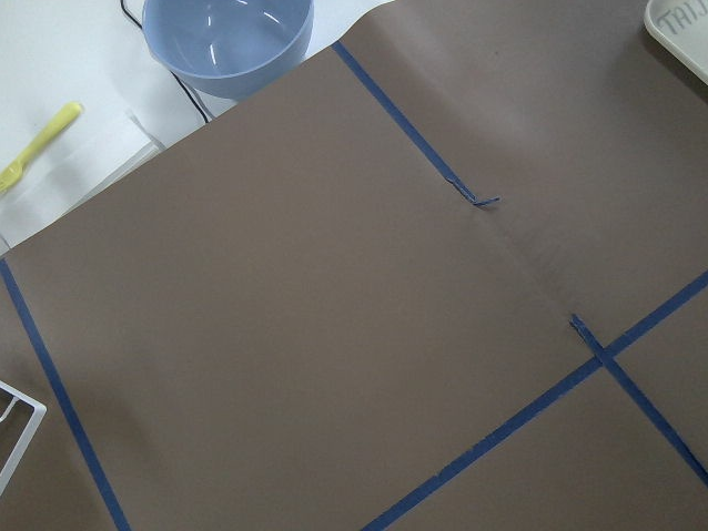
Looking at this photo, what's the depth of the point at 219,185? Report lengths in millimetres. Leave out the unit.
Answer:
497
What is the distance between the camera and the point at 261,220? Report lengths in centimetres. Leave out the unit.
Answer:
48.2
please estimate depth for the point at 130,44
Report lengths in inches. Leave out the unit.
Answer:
25.5
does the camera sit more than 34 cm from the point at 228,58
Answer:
yes
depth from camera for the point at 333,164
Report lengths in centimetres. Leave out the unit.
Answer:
48.9
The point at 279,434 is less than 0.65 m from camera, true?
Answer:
yes
